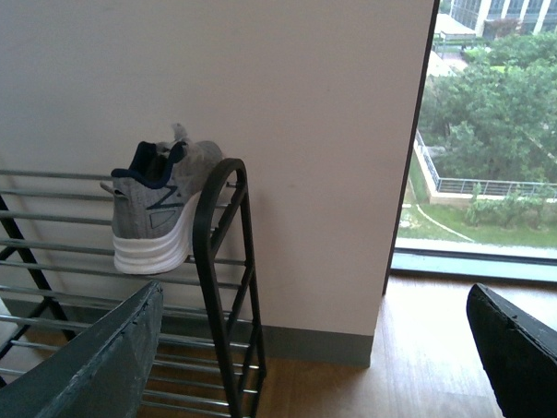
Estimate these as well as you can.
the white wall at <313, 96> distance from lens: 0.50 meters
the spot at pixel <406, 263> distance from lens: 1.09 meters
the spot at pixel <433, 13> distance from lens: 0.43 meters
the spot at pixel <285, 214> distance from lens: 0.61 meters
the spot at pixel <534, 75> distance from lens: 0.81 meters
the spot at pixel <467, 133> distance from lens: 0.90 meters
